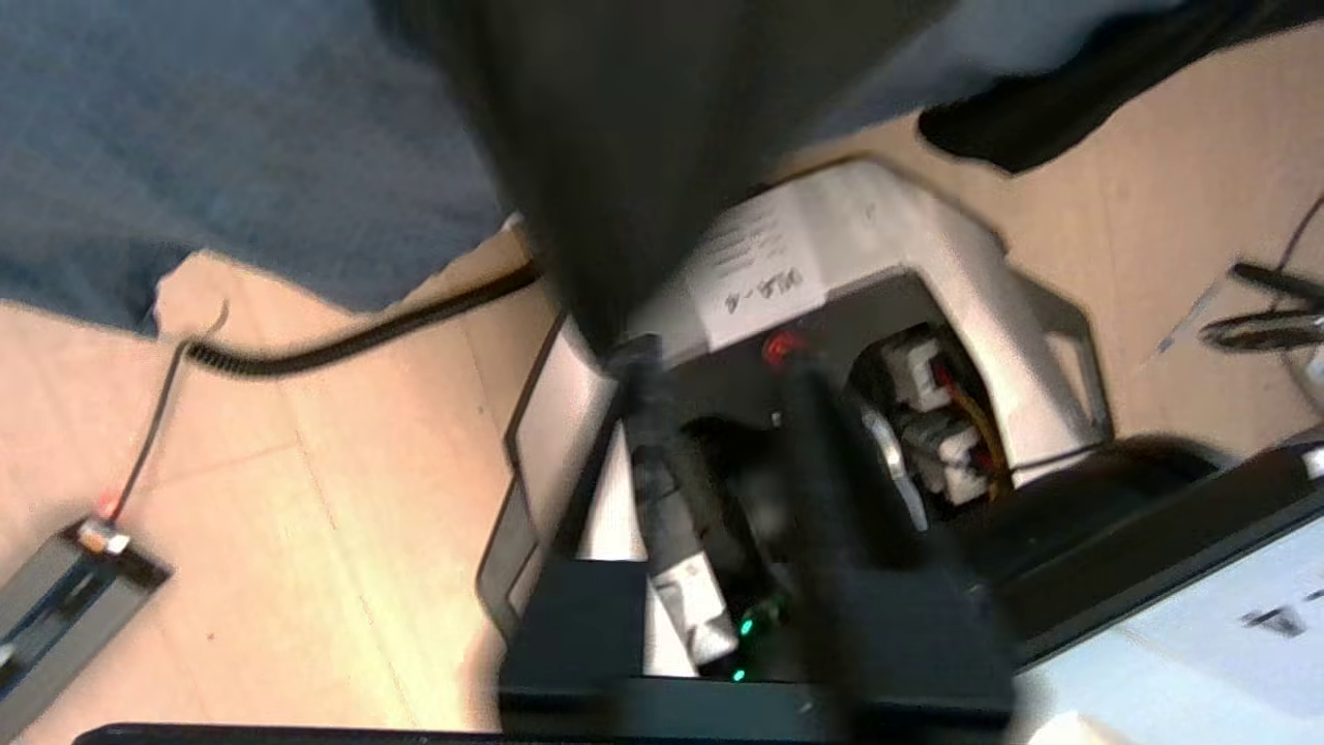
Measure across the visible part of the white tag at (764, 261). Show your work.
Real size ≈ 10.3 cm
Opposite edges: (689, 292), (808, 244)
Size in the image = √((808 - 689)² + (292 - 244)²) = 128 px
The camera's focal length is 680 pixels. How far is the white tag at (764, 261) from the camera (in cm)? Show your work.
Depth = focal length × real size / size in the image = 680 × 10.3 / 128 = 54.7 cm
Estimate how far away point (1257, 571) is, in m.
0.183
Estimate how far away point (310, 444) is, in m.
0.726
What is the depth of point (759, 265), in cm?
52.7
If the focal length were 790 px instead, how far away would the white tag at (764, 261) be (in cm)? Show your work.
Depth = focal length × real size / size in the image = 790 × 10.3 / 128 = 63.6 cm
